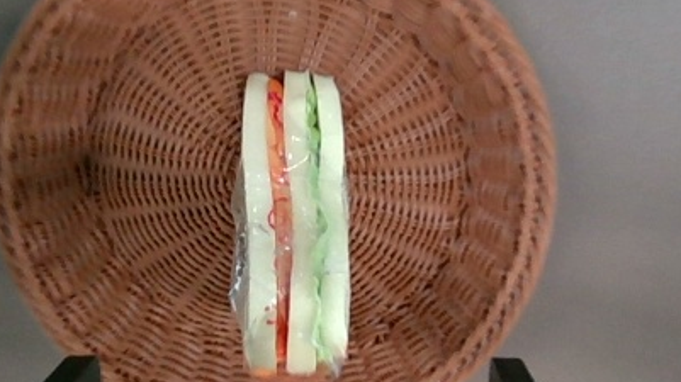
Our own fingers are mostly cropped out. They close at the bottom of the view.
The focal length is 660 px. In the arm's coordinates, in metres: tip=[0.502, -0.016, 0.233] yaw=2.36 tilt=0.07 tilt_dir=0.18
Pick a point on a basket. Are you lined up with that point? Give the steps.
Basket: pixel (109, 148)
Spot straight below the gripper: (333, 197)
Gap right in the picture ≈ -0.131 m
Gap up in the picture ≈ 0.012 m
Picture right, in the arm's axes = (cos(yaw), sin(yaw)) = (cos(2.36), sin(2.36)) = (-0.710, 0.704)
Picture up, in the arm's axes = (-sin(yaw), cos(yaw)) = (-0.704, -0.710)
Move = gap right × picture right + gap up × picture up = -0.131 × (-0.710, 0.704) + 0.012 × (-0.704, -0.710) = (0.085, -0.101) m
Goal = tip + move = (0.502, -0.016) + (0.085, -0.101) = (0.587, -0.117) m
Length of the move = √(0.085² + (-0.101)²) = 0.132 m
Lined up (within 0.02 m)? 0.132 ≥ 0.02, so no
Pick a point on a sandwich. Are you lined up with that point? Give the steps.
Sandwich: pixel (292, 224)
Spot straight below the gripper: (333, 197)
Gap right in the picture ≈ -0.019 m
Gap up in the picture ≈ -0.009 m
Picture right, in the arm's axes = (cos(yaw), sin(yaw)) = (cos(2.36), sin(2.36)) = (-0.710, 0.704)
Picture up, in the arm's axes = (-sin(yaw), cos(yaw)) = (-0.704, -0.710)
Move = gap right × picture right + gap up × picture up = -0.019 × (-0.710, 0.704) + (-0.009) × (-0.704, -0.710) = (0.020, -0.007) m
Goal = tip + move = (0.502, -0.016) + (0.020, -0.007) = (0.522, -0.023) m
Length of the move = √(0.020² + (-0.007)²) = 0.021 m
Lined up (within 0.02 m)? 0.021 ≥ 0.02, so no
